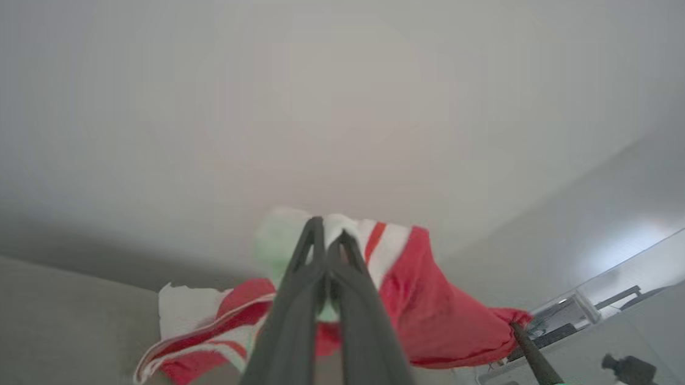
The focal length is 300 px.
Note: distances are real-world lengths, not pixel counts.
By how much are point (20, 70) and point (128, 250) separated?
241 millimetres

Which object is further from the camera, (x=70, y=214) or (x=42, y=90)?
(x=70, y=214)

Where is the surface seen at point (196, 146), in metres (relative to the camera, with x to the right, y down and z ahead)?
(-0.159, -0.050, 0.315)

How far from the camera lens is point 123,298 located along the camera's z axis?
25.4cm

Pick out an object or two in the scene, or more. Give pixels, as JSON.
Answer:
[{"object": "garment", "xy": [429, 325]}]

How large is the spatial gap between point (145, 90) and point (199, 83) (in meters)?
0.05

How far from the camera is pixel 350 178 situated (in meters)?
0.40

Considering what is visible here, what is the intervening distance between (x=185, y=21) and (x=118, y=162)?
0.17m

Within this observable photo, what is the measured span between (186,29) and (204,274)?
1.142 feet

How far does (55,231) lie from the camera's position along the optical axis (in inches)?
13.24

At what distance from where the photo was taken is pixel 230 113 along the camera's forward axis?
30.0 centimetres

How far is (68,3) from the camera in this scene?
208 mm

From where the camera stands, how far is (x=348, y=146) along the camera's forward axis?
14.26 inches

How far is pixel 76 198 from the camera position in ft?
1.04

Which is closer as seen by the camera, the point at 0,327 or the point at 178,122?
the point at 0,327

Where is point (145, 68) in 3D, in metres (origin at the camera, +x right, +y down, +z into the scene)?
(-0.179, -0.112, 0.253)

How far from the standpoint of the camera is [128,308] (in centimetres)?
25.0
